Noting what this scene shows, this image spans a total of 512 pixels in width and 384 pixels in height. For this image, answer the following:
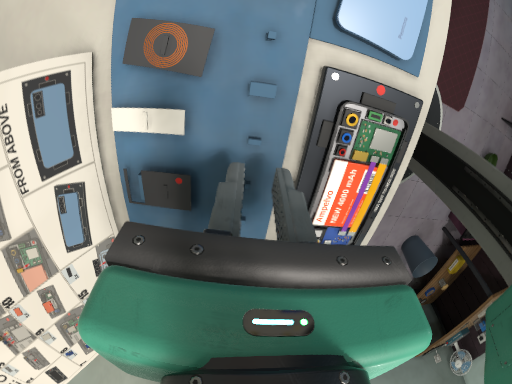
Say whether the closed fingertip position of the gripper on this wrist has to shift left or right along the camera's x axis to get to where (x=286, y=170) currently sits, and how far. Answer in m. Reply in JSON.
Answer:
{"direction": "right", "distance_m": 0.019}

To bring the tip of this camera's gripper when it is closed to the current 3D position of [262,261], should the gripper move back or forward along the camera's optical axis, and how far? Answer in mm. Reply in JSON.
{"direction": "back", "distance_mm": 94}

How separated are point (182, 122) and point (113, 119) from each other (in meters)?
0.07

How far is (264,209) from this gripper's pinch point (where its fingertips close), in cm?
8.1

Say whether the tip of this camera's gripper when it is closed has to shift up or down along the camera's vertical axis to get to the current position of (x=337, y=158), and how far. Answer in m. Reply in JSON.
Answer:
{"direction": "up", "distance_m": 0.019}

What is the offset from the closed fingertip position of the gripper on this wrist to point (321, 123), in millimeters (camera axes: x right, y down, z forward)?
(53, -47, 17)

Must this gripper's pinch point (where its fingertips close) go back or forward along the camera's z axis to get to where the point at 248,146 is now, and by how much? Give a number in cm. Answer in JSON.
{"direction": "forward", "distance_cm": 3.6}

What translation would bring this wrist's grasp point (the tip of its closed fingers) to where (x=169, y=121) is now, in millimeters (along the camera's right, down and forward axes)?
(-74, -48, 11)

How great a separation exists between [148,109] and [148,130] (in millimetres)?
19

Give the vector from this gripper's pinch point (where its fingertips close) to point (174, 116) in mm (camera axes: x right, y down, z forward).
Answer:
(-69, -52, 9)

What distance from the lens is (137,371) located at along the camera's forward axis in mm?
50

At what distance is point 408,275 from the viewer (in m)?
0.07

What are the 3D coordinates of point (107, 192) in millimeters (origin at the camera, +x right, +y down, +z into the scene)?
(-171, 1, 224)

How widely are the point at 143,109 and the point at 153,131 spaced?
2.2 centimetres

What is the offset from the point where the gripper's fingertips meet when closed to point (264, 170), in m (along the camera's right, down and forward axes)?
(0.006, -0.009, 0.050)

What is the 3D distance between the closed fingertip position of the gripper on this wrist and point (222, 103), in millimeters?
71

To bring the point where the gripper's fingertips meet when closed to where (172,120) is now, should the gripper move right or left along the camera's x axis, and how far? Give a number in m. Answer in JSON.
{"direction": "left", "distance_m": 0.072}

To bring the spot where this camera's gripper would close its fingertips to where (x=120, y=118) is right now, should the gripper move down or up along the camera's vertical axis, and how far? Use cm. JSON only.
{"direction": "up", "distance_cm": 5.4}

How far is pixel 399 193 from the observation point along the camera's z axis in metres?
1.22

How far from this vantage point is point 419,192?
1.22 meters
